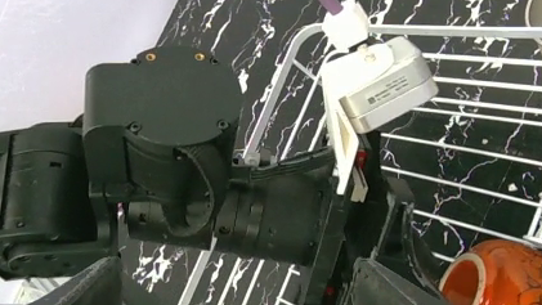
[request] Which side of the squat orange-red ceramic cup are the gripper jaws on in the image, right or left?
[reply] left
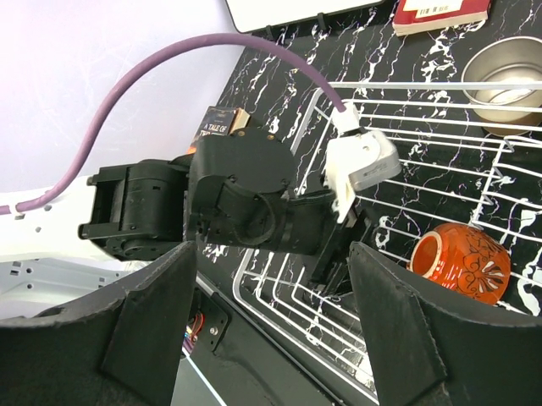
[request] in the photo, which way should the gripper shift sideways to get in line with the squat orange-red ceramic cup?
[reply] right
